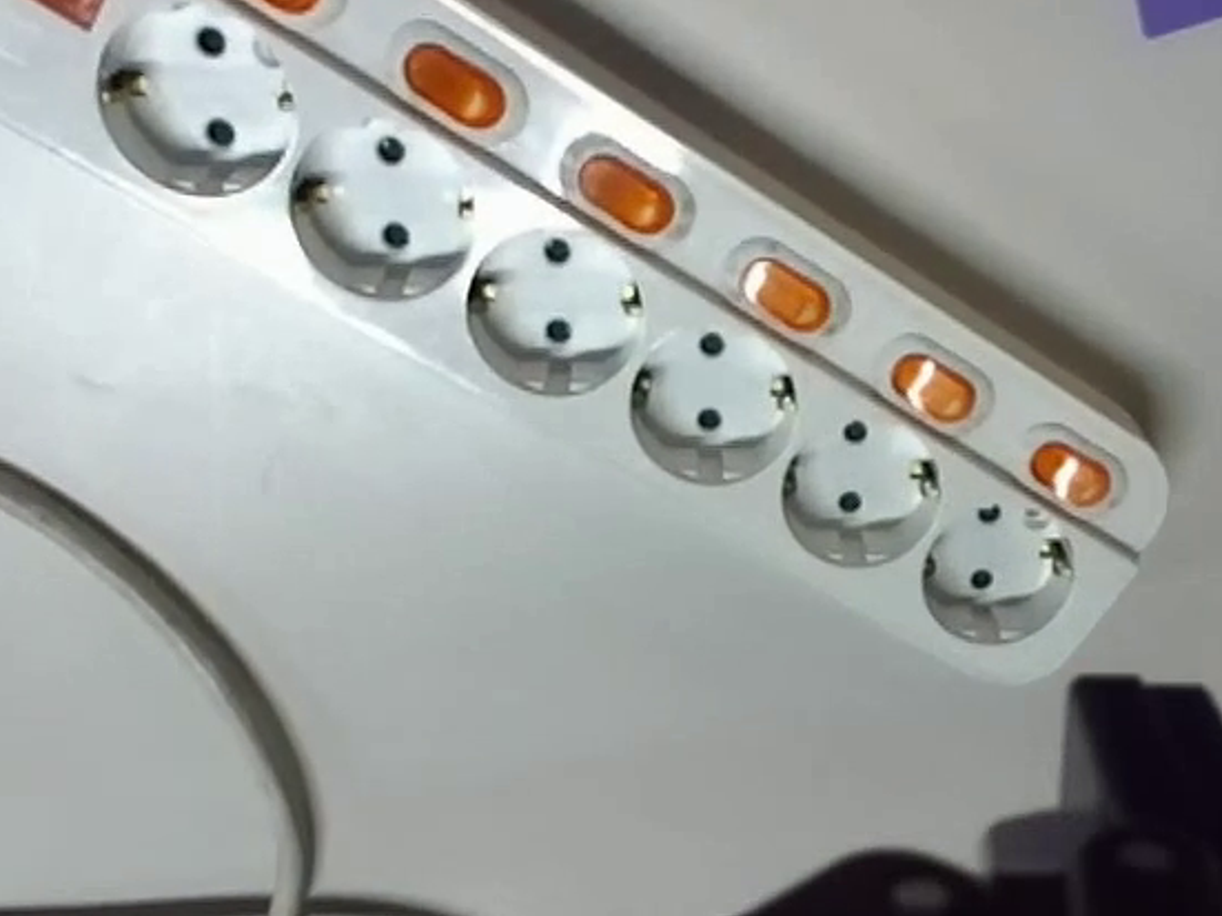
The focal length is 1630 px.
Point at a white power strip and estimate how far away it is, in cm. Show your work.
Position in the image: (182, 21)
Opposite edges: (400, 349), (572, 64)
Apparent span = √((572 - 400)² + (349 - 64)²) = 333 px
Real span ≈ 7.3 cm
Distance = focal length × real span / apparent span = 1630 × 7.3 / 333 = 35.7 cm
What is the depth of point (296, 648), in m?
0.436
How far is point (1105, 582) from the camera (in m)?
0.411
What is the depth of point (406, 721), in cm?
45.0
